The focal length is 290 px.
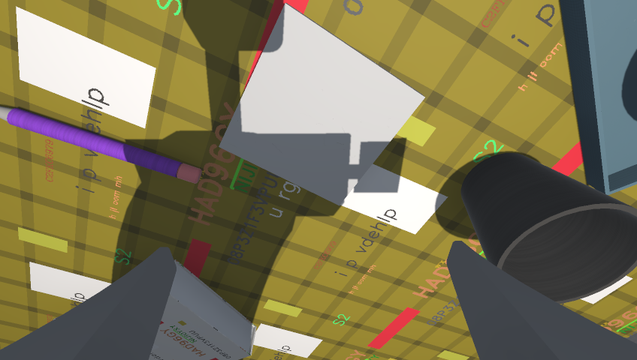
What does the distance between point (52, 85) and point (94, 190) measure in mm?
79

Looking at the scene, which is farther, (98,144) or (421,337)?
(421,337)

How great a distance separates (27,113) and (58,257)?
5.68 inches

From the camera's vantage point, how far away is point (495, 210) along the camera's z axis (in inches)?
6.86

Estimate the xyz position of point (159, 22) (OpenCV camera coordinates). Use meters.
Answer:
(-0.089, -0.089, 0.165)

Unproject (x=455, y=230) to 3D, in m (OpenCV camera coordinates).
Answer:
(0.116, 0.043, 0.248)

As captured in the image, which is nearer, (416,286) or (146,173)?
(146,173)

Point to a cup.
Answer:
(558, 246)

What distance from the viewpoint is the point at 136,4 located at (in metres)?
0.16

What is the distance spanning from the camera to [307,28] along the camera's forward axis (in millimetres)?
160

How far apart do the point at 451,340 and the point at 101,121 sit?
397 millimetres

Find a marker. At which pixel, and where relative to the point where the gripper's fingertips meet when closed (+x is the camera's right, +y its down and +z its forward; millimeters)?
[99, 144], offset (-142, -51, 85)

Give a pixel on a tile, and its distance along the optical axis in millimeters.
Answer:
(317,109), 184 millimeters

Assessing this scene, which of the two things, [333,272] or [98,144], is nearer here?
[98,144]

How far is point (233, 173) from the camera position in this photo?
21.8 centimetres

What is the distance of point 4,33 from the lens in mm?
168

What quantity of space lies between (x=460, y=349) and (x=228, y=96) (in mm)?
373

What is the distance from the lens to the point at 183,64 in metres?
0.18

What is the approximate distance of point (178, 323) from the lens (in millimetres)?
266

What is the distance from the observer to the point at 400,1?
16.0 centimetres
